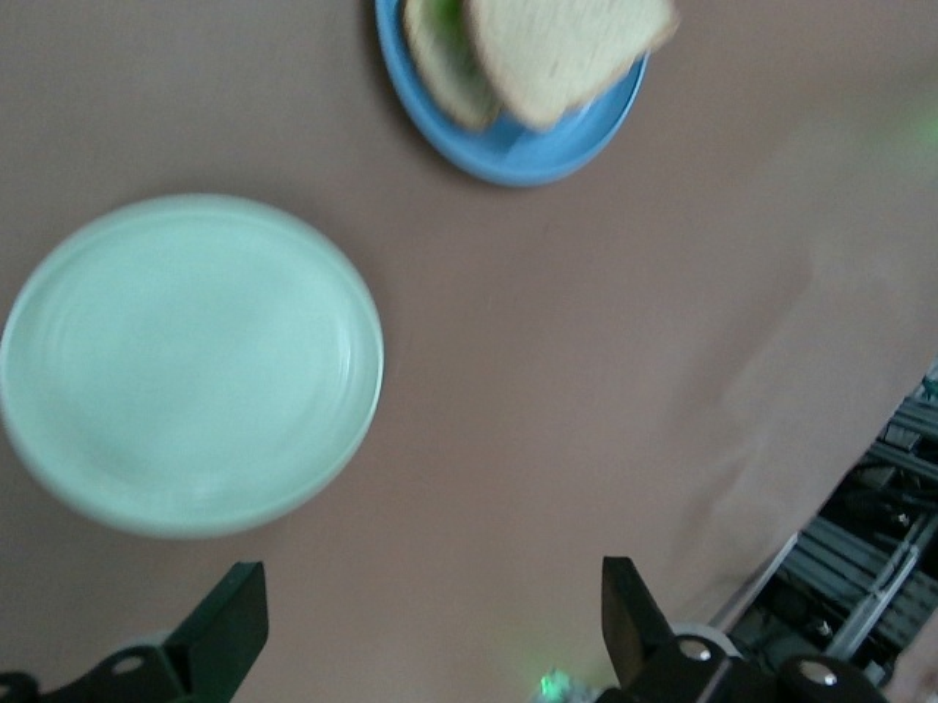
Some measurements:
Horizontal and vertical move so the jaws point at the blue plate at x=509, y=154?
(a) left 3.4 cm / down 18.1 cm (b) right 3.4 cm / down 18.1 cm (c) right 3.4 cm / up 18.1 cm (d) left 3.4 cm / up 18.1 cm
c
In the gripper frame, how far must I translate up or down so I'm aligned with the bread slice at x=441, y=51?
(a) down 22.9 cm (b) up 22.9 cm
b
